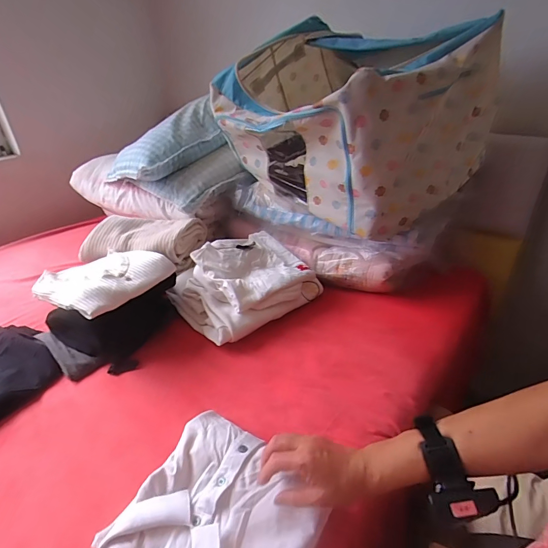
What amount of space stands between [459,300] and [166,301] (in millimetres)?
702

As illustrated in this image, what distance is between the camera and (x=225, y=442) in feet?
1.73

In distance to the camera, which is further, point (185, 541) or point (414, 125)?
point (414, 125)

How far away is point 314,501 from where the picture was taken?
424 mm

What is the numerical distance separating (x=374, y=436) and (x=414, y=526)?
0.34 metres

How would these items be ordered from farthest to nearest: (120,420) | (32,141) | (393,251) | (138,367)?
(32,141), (393,251), (138,367), (120,420)

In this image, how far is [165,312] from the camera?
2.763 ft

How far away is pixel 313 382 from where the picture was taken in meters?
0.69

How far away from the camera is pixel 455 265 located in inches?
37.81

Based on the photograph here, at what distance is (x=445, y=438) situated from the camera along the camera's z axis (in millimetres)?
411

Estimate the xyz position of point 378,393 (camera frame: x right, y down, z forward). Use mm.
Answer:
(193, 221, 669)

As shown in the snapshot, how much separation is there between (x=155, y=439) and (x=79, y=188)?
0.98 meters

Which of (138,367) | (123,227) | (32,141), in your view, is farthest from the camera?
(32,141)

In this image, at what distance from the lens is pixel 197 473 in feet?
1.67

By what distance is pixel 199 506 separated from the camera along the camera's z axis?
1.572ft

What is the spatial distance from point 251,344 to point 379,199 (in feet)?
1.34

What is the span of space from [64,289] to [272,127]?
54.7 cm

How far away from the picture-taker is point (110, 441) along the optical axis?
0.60 meters

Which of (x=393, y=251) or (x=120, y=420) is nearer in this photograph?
(x=120, y=420)

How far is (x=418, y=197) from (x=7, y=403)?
0.91m

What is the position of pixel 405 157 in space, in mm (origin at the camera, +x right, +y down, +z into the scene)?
(270, -241, 750)

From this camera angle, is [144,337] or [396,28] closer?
[144,337]

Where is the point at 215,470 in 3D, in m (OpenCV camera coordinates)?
(-0.084, 0.281, 0.507)
